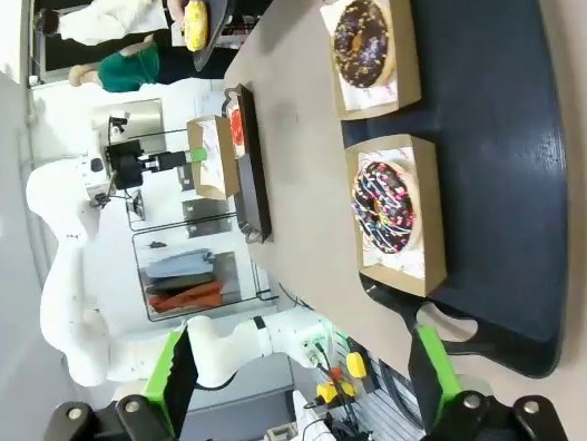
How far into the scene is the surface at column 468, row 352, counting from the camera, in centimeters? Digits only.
30.1
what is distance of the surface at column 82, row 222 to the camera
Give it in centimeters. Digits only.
68.9
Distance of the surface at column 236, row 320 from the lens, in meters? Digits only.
4.506
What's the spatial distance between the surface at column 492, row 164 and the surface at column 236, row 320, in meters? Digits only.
4.461
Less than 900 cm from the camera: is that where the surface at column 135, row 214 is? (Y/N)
Y
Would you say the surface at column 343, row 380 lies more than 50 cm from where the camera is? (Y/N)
Y
